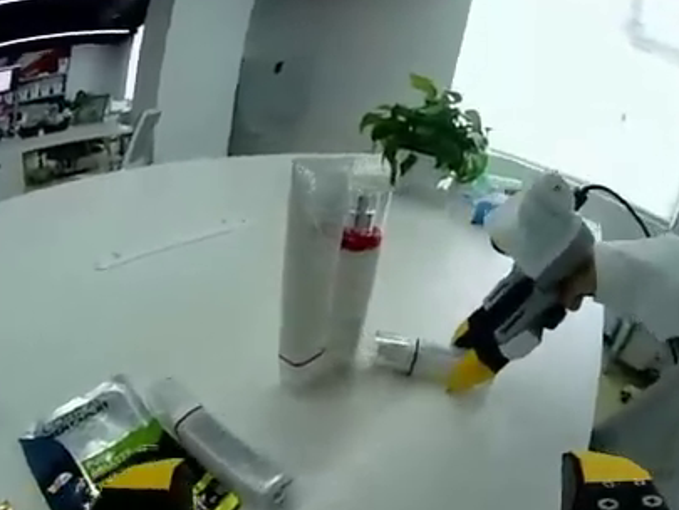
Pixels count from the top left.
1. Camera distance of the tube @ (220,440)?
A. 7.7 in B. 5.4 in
A
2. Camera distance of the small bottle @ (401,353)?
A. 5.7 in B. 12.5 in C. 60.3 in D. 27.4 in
B
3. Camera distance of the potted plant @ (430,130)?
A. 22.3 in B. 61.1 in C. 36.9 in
C
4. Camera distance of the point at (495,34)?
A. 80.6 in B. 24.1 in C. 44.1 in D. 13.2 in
A
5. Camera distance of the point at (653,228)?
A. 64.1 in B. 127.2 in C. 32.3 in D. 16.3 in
A
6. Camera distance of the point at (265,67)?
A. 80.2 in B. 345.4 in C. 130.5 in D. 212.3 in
C
